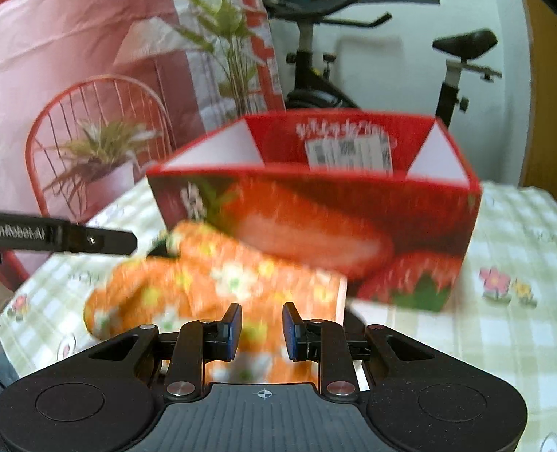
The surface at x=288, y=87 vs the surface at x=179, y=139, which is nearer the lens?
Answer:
The surface at x=179, y=139
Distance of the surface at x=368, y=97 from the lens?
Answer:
Approximately 116.5 cm
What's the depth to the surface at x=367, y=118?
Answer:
Approximately 35.4 cm
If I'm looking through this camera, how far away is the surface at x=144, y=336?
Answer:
Approximately 7.5 cm
